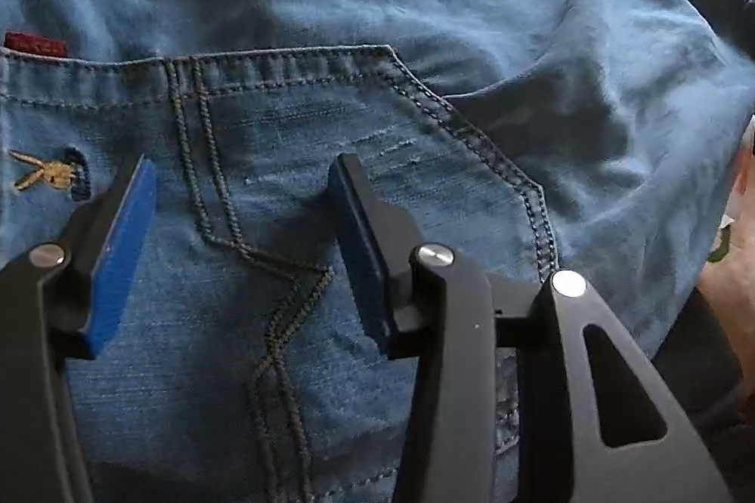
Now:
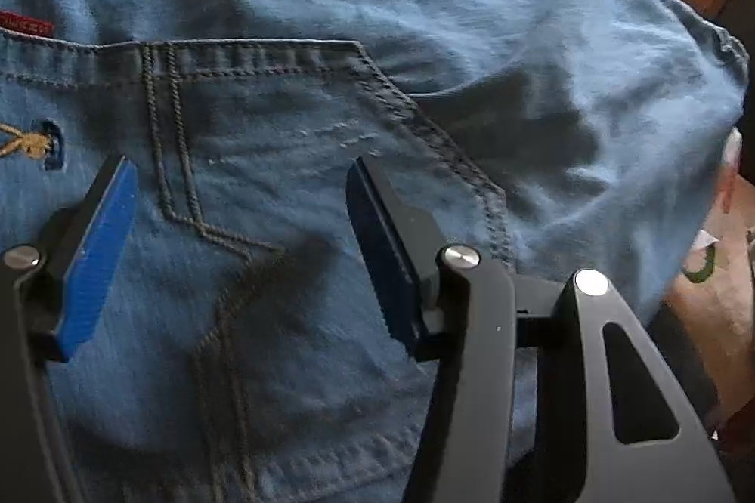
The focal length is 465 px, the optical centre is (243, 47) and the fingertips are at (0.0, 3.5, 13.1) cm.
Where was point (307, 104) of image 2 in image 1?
[342, 113]
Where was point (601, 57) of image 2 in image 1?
[624, 46]
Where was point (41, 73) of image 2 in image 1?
[59, 96]
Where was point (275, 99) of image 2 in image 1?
[308, 110]
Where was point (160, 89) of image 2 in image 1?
[188, 107]
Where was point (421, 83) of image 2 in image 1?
[455, 84]
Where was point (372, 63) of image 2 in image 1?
[404, 66]
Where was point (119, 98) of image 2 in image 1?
[144, 118]
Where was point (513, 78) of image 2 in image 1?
[546, 74]
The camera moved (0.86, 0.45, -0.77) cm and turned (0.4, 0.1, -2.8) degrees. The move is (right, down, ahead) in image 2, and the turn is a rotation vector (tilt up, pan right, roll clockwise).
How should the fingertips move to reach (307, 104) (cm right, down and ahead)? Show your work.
Match in image 1: (342, 113)
Lens distortion: small
Without the rotation = (342, 113) rotated by (-0.4, -0.1, 2.8) degrees = (338, 121)
Shift in x = 338 - 307 = 31 px
Pixels from centre = 338 - 243 = 95 px
Depth = (focal length * move right - pixels from centre * move ahead) / shift = (465 * 0.86 - 95 * (-0.77)) / 31 = (399.9 - (-73.15)) / 31 = 473.05 / 31 = 15.3 cm
Right of the camera = (x - centre x) * depth / focal length = (307 - 243) * 15.3 / 465 = 2.1 cm
Down from the camera = (y - centre y) * depth / focal length = (104 - 47) * 15.3 / 465 = 1.9 cm
From the fingertips = (right, down, depth) - fingertips = (2.1, 1.9, 15.3) - (0.0, 3.5, 13.1) = (2.1, -1.6, 2.2) cm
If I closed now, would that point be between the fingertips? no
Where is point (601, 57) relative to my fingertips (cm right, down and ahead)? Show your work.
Match in image 1: (624, 46)
Lens distortion: too large to triangulate
Depth: about 16.8 cm
Right of the camera: about 16.6 cm
Down from the camera: about 0.4 cm
From the fingertips = (right, down, depth) - fingertips = (16.6, 0.4, 16.8) - (0.0, 3.5, 13.1) = (16.6, -3.1, 3.7) cm
If I closed now, would that point be between the fingertips? no
